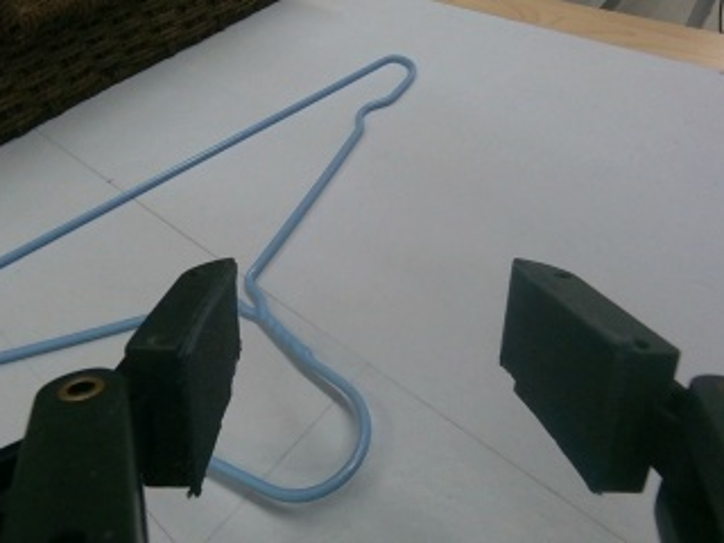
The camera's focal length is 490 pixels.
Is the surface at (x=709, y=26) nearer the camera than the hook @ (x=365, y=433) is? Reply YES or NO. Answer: NO
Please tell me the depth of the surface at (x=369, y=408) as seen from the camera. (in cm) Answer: 18.6 centimetres.
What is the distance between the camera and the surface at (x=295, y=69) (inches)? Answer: 13.8 inches or so.
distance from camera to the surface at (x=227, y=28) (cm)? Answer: 39.6 centimetres or so.
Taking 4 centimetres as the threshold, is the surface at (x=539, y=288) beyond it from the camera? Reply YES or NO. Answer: YES
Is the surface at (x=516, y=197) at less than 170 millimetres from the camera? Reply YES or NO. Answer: NO
